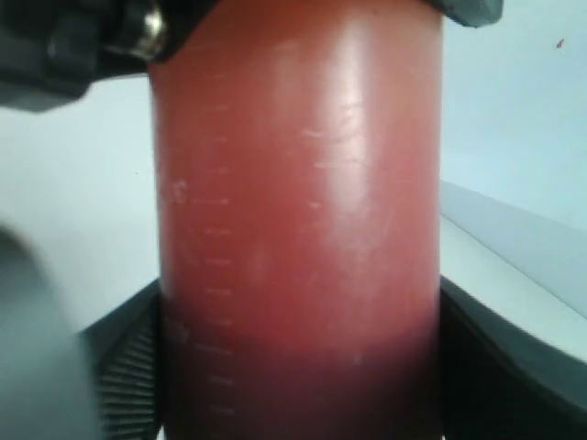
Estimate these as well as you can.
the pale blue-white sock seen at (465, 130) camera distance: No pale blue-white sock in view
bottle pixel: (293, 228)
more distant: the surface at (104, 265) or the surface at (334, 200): The surface at (104, 265)
